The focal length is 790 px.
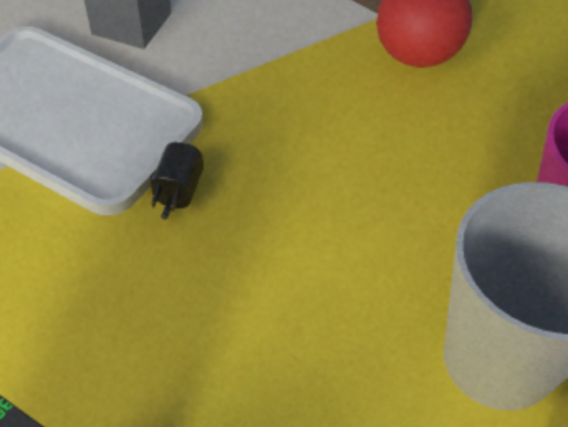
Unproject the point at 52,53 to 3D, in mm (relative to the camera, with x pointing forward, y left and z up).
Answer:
(598, 176, 121)

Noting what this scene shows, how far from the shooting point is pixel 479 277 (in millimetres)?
438

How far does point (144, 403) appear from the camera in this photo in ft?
1.41

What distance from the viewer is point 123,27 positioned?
601 millimetres

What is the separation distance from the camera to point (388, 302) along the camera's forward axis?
474mm

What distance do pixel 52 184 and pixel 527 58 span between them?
1.179ft

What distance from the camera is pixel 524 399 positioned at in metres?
0.42

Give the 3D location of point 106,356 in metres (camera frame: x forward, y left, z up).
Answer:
(0.446, 0.101, -0.082)

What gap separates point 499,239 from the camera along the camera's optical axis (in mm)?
420

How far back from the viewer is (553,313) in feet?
1.45

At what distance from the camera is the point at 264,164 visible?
1.765ft
